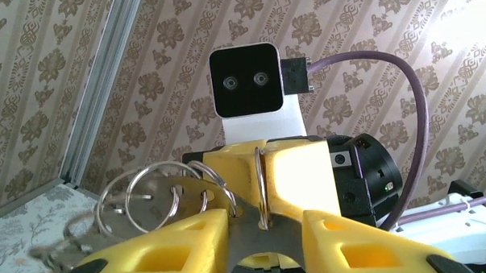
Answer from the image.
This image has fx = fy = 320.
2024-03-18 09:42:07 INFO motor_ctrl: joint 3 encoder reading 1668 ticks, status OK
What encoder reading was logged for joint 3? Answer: 1668 ticks
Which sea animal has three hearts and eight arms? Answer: An octopus
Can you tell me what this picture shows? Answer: A yellow gripper with curved metal wire loops beside it faces a yellow and black device topped by a black two-lensed unit with a purple cable, in front of a wall with floral wallpaper.
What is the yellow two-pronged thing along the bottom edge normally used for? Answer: Gripping and holding objects
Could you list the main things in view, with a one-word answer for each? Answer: Gripper, wire, lenses, cable, wallpaper
